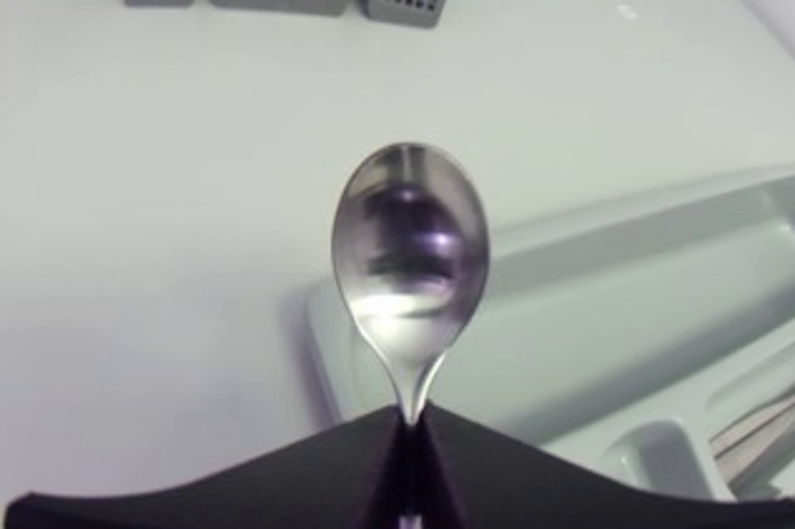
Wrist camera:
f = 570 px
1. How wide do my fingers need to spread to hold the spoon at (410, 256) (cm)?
About 2.5 cm across.
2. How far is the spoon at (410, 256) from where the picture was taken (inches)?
About 3.7 in from the camera.
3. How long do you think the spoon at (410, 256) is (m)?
Roughly 0.048 m at its longest.
